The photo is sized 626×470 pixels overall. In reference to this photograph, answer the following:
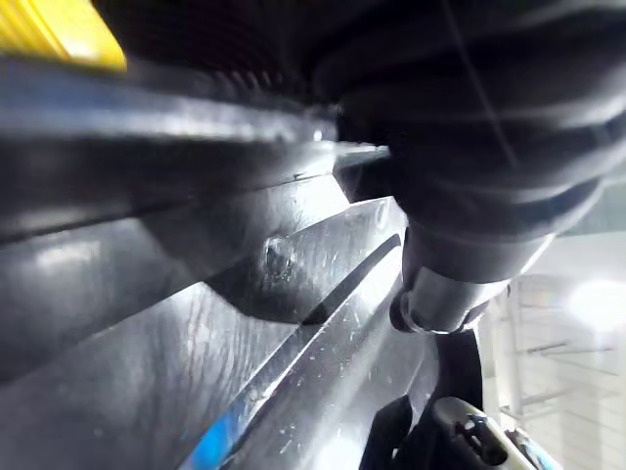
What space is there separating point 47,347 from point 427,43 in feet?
0.35

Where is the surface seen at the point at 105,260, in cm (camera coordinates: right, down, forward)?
(-6.1, 0.5, 8.4)

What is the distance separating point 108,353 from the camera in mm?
82

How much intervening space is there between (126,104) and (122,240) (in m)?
0.04

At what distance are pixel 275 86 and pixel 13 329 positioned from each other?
8.7 cm

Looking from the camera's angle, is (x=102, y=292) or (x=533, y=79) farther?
(x=102, y=292)

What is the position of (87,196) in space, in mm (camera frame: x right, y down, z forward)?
(-59, -12, 76)

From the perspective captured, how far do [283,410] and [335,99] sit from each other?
116 mm

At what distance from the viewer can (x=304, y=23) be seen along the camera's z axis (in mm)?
66

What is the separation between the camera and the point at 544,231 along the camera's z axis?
0.06 metres

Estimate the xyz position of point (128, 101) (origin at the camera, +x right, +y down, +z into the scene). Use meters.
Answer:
(-0.040, -0.030, 0.062)

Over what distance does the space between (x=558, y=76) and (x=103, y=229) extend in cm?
10.9

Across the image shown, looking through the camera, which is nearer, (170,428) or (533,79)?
(533,79)

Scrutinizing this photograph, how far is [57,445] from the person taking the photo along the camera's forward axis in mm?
73

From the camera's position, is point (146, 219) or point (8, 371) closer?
point (8, 371)

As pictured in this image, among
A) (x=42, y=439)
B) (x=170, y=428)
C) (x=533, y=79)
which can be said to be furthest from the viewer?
(x=170, y=428)

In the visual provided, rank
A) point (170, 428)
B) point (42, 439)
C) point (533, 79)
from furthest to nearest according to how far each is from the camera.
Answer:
1. point (170, 428)
2. point (42, 439)
3. point (533, 79)

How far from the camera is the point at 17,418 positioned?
0.07 metres

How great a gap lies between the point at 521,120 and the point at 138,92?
7.6 centimetres

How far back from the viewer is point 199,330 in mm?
106

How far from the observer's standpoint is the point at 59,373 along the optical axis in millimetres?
74

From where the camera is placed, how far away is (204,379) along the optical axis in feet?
0.34

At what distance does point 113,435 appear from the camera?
80mm
